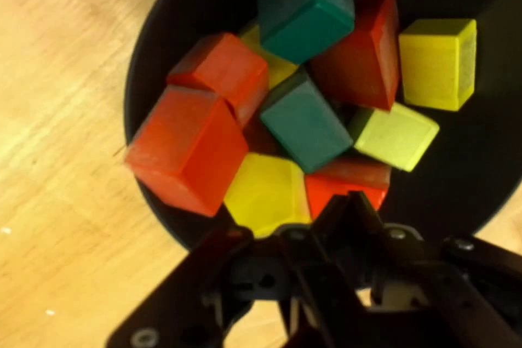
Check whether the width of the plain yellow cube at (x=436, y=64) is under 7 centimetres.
yes
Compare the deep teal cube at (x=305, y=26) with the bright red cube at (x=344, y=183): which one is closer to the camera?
deep teal cube
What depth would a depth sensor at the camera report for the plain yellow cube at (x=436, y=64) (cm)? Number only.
17.7
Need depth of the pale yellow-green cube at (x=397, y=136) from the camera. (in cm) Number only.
19.6
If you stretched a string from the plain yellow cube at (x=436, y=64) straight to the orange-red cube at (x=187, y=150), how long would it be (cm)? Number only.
11.5
